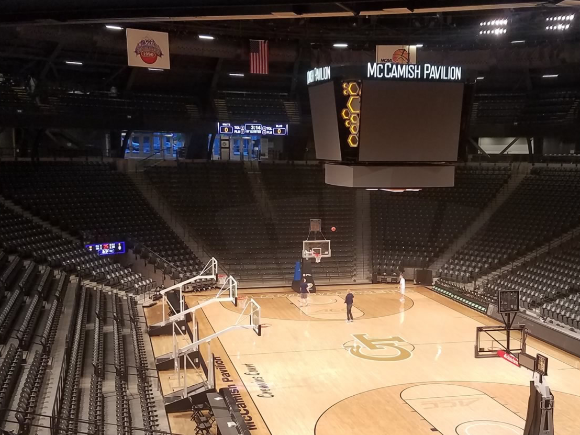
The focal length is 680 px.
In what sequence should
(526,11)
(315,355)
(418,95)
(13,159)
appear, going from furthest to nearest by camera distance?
1. (13,159)
2. (526,11)
3. (315,355)
4. (418,95)

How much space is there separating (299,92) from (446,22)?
1091 cm

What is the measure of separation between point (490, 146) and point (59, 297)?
2866 centimetres

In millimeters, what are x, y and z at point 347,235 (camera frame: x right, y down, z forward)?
(2962, 949, 34665)

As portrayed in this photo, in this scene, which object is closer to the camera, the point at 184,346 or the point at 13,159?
the point at 184,346

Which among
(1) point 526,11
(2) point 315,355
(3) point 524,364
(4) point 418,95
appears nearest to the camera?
(4) point 418,95

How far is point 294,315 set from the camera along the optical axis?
1026 inches

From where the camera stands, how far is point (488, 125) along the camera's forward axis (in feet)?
113

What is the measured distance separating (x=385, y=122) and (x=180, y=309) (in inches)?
491

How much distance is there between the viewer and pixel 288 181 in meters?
37.3

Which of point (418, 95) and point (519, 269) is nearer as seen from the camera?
point (418, 95)

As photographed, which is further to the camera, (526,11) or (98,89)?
(98,89)

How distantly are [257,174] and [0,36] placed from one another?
1371 centimetres

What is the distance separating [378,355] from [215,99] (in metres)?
20.8

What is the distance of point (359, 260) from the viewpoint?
110ft

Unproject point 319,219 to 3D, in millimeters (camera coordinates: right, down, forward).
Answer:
(1550, 124, 34849)

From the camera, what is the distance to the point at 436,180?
12.3m

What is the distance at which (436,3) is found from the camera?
688 cm

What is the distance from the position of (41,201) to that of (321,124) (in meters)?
21.2

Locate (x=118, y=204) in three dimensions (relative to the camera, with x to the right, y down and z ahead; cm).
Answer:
(-804, -57, 3302)

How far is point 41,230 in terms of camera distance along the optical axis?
27505mm

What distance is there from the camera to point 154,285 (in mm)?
28519

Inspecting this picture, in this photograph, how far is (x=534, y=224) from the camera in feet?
100.0
